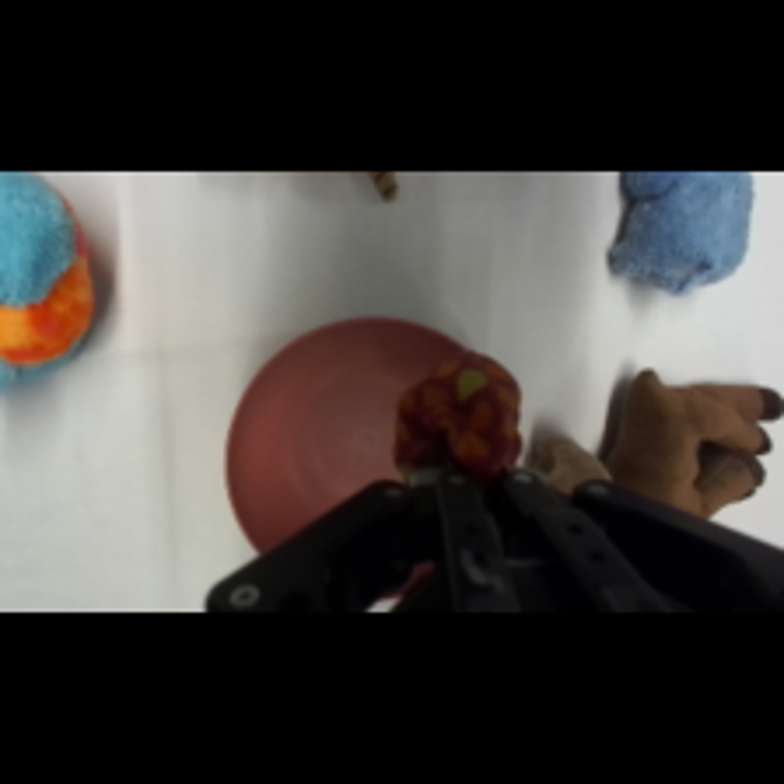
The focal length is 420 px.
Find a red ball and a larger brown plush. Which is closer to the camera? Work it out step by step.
Red ball: pixel (460, 414), depth ≈ 14.0 cm
Larger brown plush: pixel (691, 439), depth ≈ 29.5 cm
Compare the depths: 14.0 < 29.5
Answer: red ball
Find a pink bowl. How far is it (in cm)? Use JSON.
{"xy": [316, 446], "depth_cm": 29.8}
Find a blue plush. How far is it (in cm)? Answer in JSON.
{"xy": [684, 229], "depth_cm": 27.0}
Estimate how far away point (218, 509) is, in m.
0.307
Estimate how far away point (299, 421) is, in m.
0.290
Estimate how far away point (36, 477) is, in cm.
28.9
